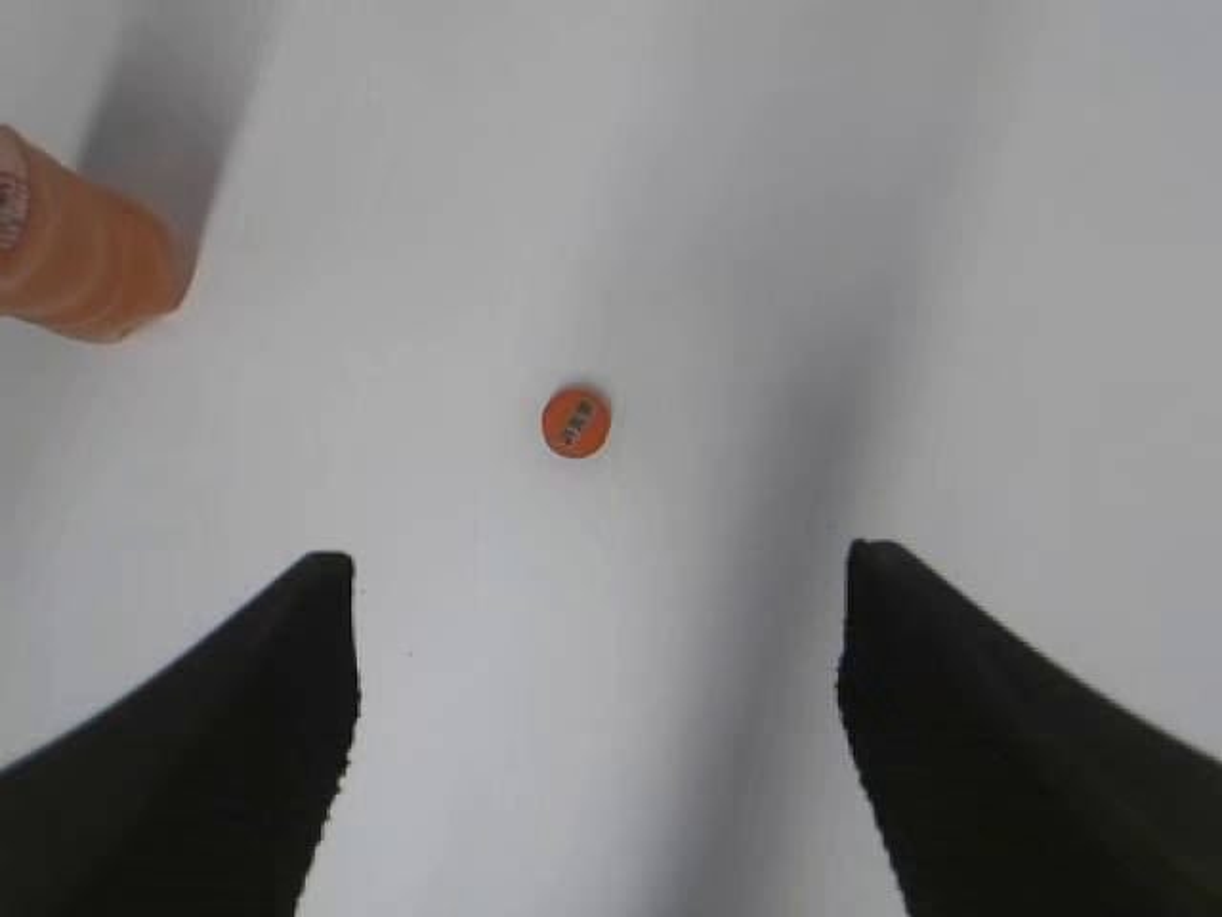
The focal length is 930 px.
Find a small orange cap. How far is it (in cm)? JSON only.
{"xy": [579, 411], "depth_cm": 38.3}
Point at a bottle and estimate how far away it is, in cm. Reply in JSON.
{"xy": [86, 262], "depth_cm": 33.2}
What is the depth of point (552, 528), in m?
0.388
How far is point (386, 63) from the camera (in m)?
0.395
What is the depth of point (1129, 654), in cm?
39.0
